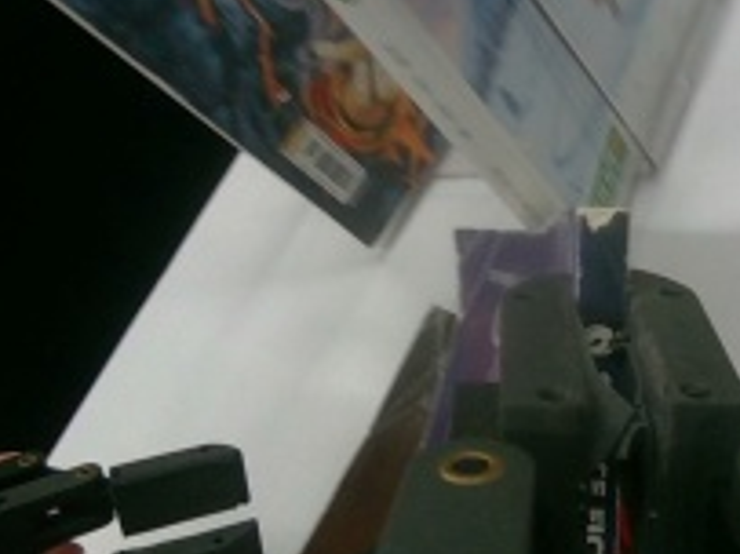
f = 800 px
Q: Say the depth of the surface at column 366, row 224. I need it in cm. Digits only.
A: 38.9
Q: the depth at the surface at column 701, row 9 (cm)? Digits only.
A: 31.4
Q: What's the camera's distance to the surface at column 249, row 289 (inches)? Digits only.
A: 18.5
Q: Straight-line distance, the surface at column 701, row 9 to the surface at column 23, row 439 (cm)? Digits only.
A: 119.5
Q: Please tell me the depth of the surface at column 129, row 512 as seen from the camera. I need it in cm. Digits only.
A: 26.6
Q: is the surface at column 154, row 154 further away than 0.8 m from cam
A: yep
